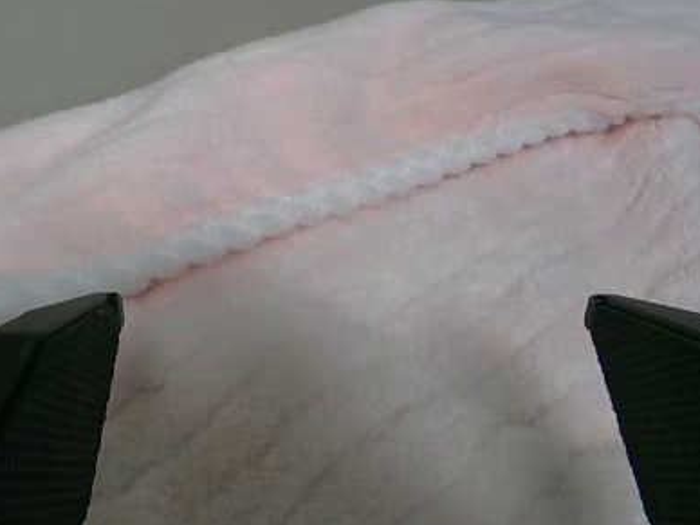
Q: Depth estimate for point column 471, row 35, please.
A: The range from the camera to point column 471, row 35 is 19.7 cm.
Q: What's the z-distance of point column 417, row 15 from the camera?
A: Point column 417, row 15 sits 19.8 cm from the camera.
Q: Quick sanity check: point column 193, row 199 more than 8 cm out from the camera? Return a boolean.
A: true
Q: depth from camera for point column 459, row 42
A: Point column 459, row 42 is at a depth of 19.5 cm.
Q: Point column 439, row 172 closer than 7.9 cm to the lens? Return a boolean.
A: false
